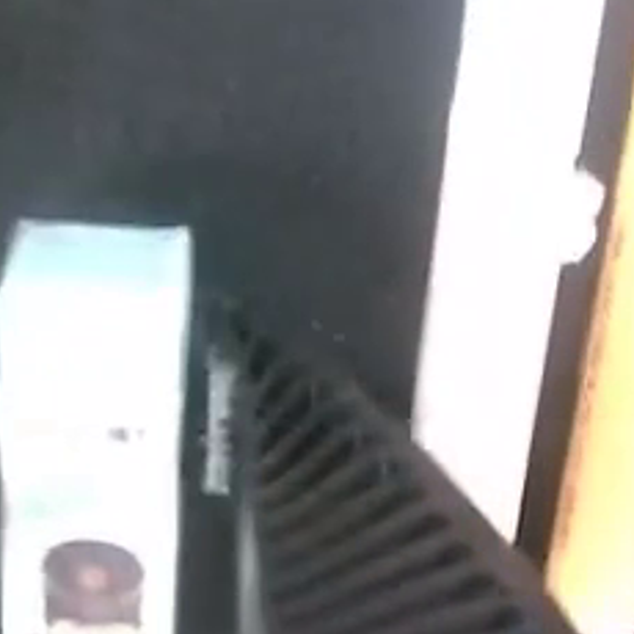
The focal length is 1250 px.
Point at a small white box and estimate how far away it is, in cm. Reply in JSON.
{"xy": [95, 296], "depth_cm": 11.0}
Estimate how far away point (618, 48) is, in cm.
12.3
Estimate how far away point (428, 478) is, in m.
0.102
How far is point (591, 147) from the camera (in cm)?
12.6
